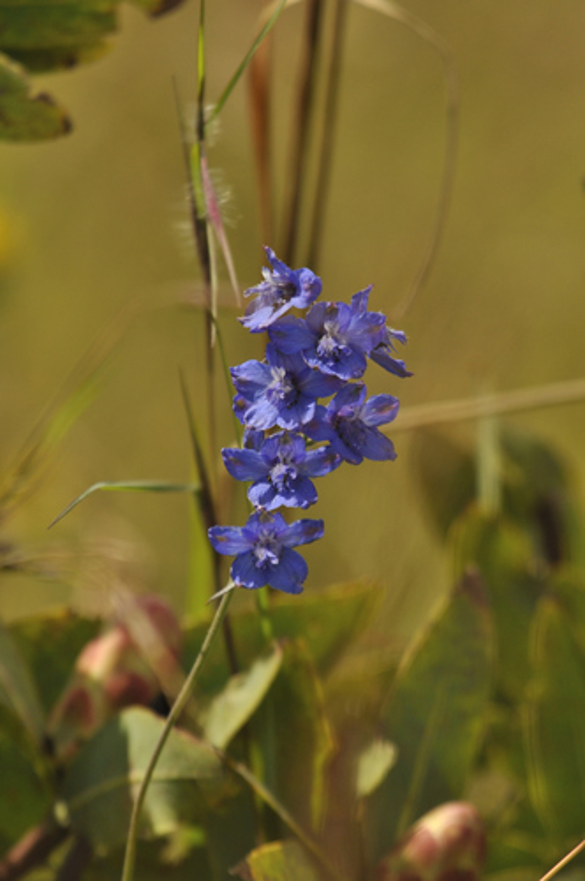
* **longest extent of the purple flower at pixel (281, 471):** 0.9 inches
* **foreground pick, the blurred green leaf at pixel (434, 716) vs the grass blade at pixel (131, 488):** the grass blade
